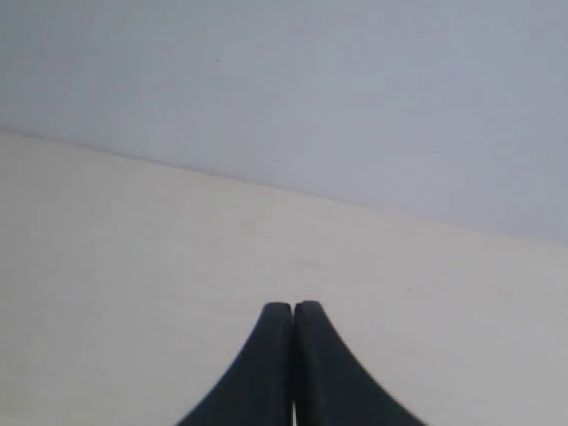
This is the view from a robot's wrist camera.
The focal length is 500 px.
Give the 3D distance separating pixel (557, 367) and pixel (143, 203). 49.8 cm
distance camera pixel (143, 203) 63.6 cm
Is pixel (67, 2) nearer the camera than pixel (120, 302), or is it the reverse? pixel (120, 302)
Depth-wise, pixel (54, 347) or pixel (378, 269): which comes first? pixel (54, 347)
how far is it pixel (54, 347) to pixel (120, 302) 7.2 cm
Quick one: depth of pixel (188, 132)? 68.1 cm
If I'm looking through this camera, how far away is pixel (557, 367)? 50.2 cm
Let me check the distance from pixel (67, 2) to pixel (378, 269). 49.8 cm
